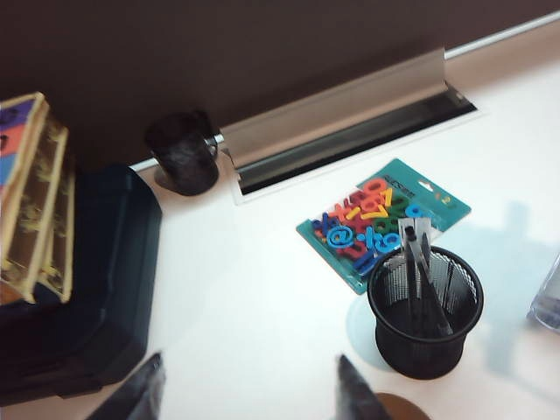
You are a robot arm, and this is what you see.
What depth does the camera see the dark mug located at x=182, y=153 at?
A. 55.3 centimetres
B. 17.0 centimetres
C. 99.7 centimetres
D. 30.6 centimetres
A. 55.3 centimetres
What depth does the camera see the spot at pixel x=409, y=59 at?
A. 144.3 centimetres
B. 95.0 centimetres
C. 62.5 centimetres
C. 62.5 centimetres
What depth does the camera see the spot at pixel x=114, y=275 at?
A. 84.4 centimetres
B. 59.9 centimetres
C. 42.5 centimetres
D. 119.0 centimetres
C. 42.5 centimetres
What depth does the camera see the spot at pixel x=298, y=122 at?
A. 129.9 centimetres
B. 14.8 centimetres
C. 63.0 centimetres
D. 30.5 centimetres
C. 63.0 centimetres
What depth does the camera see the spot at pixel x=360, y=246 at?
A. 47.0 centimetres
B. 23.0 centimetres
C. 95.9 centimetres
A. 47.0 centimetres
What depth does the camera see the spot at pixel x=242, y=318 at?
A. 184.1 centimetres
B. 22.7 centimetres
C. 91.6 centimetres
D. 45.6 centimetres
D. 45.6 centimetres
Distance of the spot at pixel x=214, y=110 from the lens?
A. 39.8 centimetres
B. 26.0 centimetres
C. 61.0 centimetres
C. 61.0 centimetres
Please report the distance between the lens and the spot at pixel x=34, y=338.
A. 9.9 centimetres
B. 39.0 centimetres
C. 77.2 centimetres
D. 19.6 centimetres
B. 39.0 centimetres
